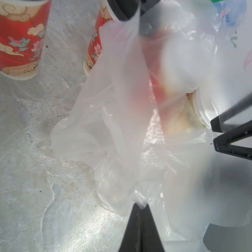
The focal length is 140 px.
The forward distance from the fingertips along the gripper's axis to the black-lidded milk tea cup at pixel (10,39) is 11.8 cm.
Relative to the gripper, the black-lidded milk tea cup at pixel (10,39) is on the left.
